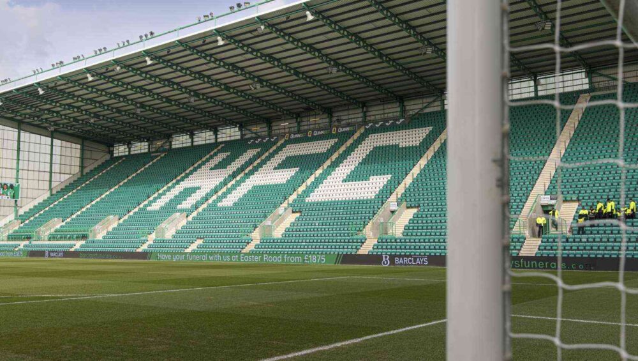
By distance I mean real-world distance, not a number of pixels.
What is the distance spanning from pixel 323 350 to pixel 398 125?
32980mm

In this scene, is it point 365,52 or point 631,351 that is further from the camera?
point 365,52

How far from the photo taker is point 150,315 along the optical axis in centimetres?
860

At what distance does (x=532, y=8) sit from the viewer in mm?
24719

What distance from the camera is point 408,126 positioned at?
1473 inches

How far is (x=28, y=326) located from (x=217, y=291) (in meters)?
5.25

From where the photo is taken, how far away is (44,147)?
1997 inches

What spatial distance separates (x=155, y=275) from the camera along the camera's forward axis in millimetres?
17703

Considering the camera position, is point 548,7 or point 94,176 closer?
point 548,7

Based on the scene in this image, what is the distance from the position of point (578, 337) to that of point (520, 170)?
2296 centimetres

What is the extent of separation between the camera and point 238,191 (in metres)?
39.8

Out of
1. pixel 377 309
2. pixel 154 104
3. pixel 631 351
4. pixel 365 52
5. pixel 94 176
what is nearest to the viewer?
pixel 631 351

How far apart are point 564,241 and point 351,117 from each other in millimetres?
21010

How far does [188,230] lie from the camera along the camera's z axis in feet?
122

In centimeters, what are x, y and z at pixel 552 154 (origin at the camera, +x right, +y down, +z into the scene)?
(1170, -131, 2853)

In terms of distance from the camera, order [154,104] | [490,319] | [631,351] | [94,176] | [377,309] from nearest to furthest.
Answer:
[490,319], [631,351], [377,309], [154,104], [94,176]

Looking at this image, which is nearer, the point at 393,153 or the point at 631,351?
the point at 631,351

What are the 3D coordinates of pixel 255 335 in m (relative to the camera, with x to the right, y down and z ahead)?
(-0.77, 1.88, 6.92)

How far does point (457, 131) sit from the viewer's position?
2.17m

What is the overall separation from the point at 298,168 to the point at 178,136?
16.4m

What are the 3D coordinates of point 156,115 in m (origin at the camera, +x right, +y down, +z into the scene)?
(-12.80, -5.08, 44.84)

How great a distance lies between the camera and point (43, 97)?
40812 millimetres

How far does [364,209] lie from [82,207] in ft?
87.1
